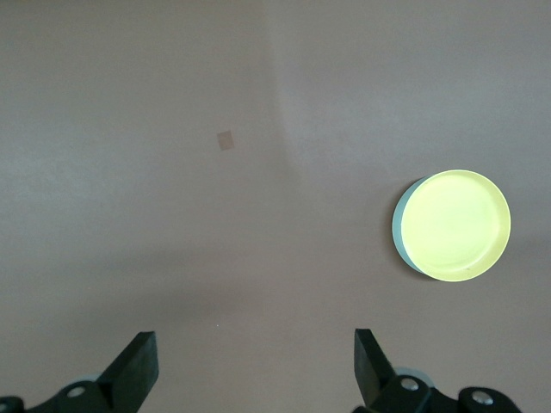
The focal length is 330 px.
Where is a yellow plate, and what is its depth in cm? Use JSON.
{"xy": [452, 217], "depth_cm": 56.8}
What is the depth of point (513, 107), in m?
0.566
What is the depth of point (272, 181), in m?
0.563
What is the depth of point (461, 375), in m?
0.601
